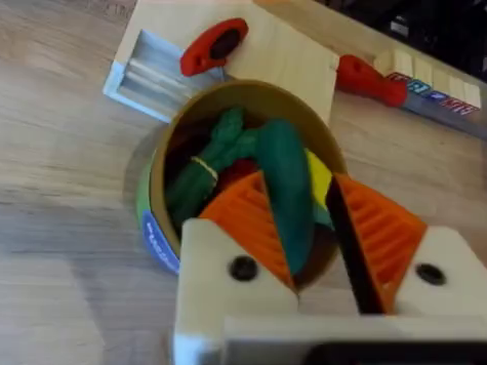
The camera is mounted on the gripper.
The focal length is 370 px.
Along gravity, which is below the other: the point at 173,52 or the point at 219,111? the point at 173,52
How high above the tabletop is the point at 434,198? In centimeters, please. 0.0cm
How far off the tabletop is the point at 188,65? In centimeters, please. 6.0cm
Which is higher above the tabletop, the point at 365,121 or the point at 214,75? the point at 214,75
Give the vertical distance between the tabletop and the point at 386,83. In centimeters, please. 2.6cm
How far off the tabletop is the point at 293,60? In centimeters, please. 5.4cm
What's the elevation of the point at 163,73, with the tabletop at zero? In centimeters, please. 4.1cm
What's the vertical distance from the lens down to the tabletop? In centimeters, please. 29.0cm
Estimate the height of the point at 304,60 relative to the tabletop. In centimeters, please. 5.4cm
